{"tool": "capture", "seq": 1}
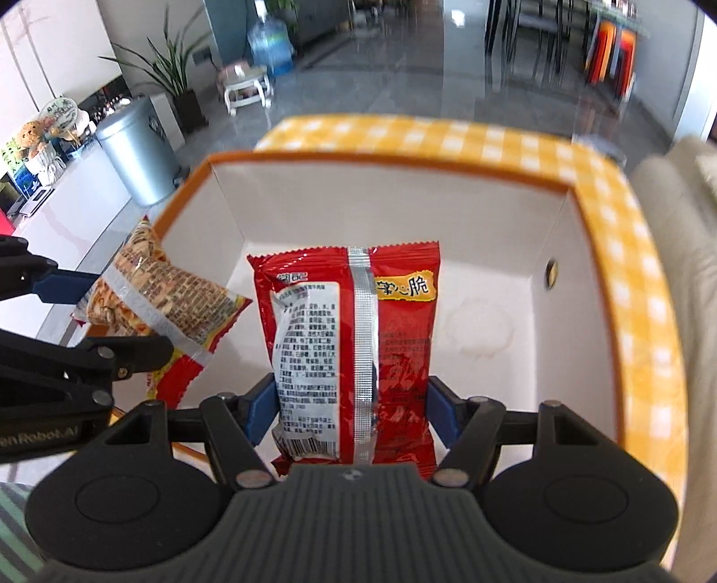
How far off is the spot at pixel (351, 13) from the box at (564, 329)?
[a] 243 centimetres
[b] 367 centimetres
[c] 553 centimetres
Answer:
b
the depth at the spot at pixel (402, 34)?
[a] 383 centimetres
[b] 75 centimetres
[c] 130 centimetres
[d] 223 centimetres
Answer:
d
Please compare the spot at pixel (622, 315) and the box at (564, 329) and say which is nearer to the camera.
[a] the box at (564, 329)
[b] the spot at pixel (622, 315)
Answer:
a
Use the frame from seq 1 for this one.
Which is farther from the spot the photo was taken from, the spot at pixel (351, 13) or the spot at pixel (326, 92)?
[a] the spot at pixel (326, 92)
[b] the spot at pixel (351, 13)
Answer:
b
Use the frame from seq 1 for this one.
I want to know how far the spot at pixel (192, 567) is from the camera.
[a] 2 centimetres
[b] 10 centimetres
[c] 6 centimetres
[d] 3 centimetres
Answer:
d
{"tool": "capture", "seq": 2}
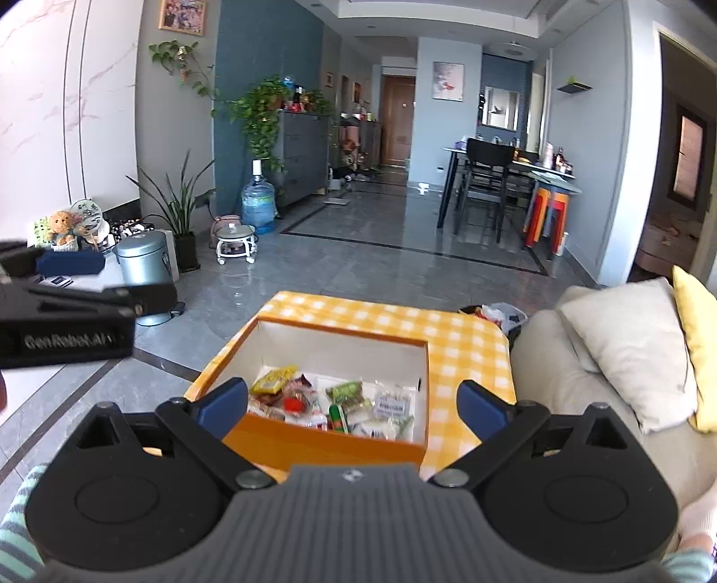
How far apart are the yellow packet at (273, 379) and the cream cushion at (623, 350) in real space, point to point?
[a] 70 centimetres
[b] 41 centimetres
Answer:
a
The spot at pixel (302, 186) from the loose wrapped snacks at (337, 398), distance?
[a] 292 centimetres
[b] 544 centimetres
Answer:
a
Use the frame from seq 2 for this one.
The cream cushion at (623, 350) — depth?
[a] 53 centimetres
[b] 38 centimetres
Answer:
a
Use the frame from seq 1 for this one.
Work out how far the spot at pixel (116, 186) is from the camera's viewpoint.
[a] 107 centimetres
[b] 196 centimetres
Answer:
a
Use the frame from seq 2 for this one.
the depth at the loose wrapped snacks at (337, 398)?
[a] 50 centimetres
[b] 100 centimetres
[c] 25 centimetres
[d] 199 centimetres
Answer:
a
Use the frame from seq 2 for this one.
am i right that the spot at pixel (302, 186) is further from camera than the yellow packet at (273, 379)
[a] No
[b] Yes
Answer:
b
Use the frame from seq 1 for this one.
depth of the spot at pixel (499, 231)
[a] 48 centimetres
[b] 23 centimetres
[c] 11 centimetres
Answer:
b
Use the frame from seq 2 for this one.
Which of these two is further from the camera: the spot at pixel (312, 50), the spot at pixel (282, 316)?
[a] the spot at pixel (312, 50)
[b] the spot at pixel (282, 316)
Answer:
a
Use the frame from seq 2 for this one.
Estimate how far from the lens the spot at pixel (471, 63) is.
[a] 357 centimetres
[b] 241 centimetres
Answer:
a
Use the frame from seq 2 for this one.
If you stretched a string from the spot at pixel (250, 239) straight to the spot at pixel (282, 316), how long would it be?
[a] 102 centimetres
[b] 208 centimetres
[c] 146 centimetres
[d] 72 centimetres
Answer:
c
